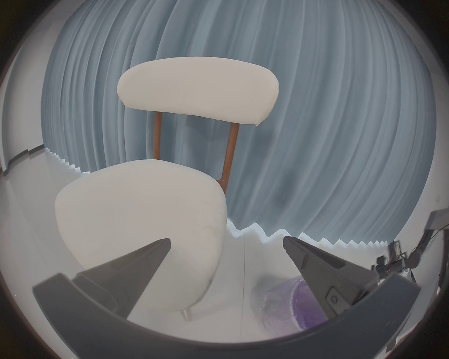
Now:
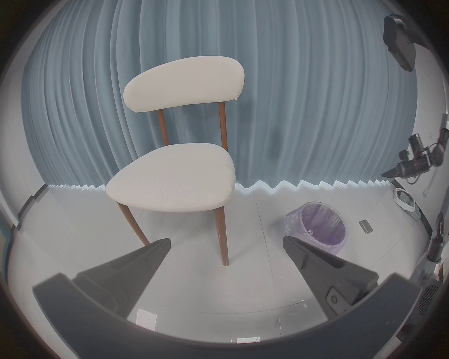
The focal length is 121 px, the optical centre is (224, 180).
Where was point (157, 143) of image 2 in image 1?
[148, 152]
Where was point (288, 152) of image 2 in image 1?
[297, 201]
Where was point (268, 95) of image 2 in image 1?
[294, 130]
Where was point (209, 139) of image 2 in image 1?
[209, 164]
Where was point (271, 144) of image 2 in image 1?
[281, 188]
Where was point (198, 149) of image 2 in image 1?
[186, 180]
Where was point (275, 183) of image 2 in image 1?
[272, 231]
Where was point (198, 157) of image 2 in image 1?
[178, 197]
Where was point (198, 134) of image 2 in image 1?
[198, 154]
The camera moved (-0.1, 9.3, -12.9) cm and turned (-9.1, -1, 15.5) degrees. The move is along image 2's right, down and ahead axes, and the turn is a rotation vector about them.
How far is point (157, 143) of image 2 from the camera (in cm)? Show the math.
Match in image 1: (148, 152)
Lens distortion: too large to triangulate
Estimated depth ≈ 63.6 cm
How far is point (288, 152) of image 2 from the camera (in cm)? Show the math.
Match in image 1: (297, 201)
Lens distortion: too large to triangulate
Estimated depth ≈ 75.9 cm
